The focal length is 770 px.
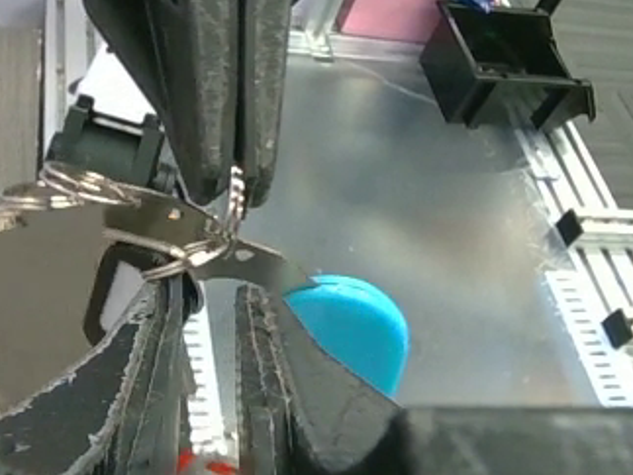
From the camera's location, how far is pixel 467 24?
33.91 inches

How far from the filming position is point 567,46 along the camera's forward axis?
8.629 feet

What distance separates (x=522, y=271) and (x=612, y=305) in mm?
93

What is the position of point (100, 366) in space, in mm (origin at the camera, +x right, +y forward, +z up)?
(-28, 96, -16)

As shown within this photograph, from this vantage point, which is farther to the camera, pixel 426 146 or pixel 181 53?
pixel 426 146

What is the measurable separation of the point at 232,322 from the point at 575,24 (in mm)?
2467

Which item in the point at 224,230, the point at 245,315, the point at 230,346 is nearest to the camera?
the point at 245,315

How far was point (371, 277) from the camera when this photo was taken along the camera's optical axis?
2.248 ft

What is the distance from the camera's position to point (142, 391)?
0.296ft

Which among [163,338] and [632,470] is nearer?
[632,470]

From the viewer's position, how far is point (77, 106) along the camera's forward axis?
49.3 cm

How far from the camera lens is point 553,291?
0.748m

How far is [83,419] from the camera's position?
0.080 m

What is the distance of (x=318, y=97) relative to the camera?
80.5cm

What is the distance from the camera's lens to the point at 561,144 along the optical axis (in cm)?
88.5

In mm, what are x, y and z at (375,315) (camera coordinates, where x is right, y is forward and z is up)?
(13, 182, -18)

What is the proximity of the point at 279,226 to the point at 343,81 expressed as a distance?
0.741 feet

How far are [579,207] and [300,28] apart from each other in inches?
13.85

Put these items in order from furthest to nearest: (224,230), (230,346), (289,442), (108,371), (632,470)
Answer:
(230,346), (224,230), (108,371), (289,442), (632,470)

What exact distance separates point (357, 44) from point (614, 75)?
1979mm

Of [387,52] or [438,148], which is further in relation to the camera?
[387,52]

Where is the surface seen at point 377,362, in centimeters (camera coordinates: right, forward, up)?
(1.4, 18.9, -3.0)

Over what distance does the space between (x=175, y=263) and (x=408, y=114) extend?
71.3 centimetres
